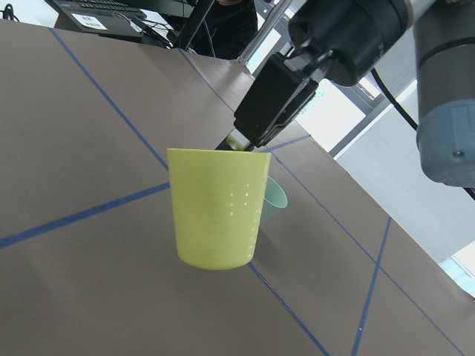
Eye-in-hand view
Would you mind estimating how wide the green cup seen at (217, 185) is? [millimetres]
67 mm

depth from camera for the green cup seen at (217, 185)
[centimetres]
23.3 cm

